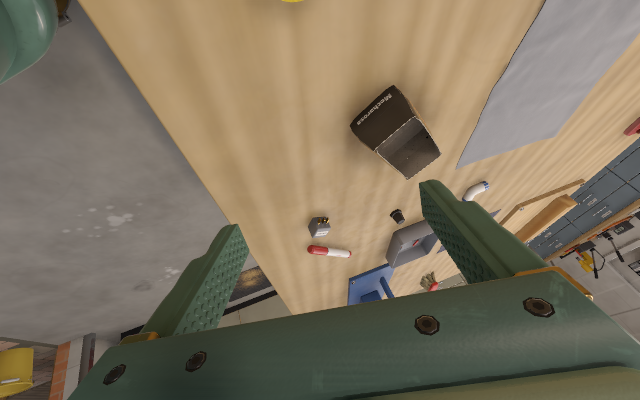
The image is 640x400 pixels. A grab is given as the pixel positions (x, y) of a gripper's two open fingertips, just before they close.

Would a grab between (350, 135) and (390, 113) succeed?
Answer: No

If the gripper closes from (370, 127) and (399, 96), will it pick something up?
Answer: No

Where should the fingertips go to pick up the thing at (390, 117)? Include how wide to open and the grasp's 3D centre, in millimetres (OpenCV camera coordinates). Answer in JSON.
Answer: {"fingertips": [[350, 138], [411, 91]], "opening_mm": 81, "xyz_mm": [67, -94, 305]}

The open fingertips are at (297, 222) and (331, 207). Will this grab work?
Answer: No

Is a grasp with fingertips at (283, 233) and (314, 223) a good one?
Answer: No

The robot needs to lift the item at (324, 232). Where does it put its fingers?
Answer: [[305, 223], [330, 221]]

